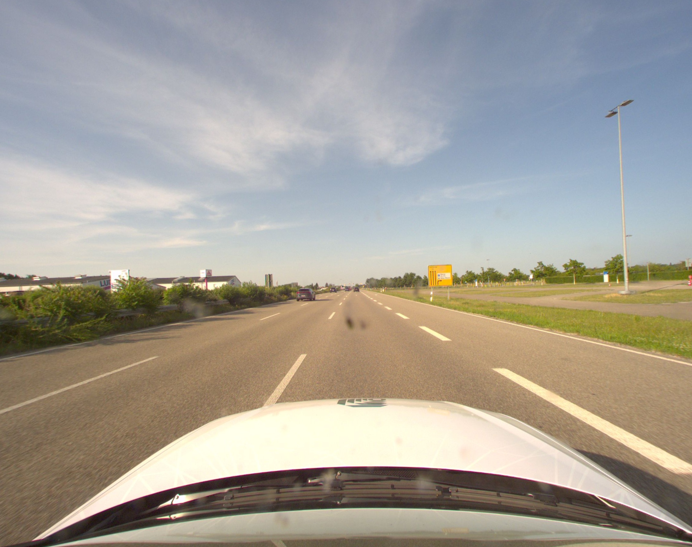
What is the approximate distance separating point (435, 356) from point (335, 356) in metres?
2.21

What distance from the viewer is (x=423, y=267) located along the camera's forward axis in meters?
30.9

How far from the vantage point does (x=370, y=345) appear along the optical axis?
7780 mm

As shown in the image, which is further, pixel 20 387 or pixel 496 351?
pixel 496 351

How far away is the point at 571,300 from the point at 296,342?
109 feet

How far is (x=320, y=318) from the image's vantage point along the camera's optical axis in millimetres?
15229

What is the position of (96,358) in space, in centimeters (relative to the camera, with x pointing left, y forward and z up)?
(584, 714, -198)

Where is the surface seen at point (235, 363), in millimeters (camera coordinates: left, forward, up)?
(2300, 6231, -1871)

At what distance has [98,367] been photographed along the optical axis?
6301 millimetres

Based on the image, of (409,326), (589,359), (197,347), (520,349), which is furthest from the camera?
(409,326)

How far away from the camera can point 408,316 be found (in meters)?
15.4

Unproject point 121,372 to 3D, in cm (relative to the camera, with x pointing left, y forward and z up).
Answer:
(429, 579, -187)

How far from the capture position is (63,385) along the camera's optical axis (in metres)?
5.05

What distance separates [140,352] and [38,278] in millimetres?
84749

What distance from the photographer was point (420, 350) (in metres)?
6.95

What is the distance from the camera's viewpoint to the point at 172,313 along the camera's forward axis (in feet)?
49.5

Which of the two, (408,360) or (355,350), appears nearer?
(408,360)

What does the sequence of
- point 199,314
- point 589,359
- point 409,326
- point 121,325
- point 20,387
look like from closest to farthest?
point 20,387 < point 589,359 < point 409,326 < point 121,325 < point 199,314

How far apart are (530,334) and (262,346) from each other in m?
8.00

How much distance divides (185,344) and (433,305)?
19030 mm

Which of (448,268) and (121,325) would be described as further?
(448,268)

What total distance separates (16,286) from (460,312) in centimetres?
8142

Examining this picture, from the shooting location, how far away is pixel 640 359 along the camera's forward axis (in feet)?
18.5
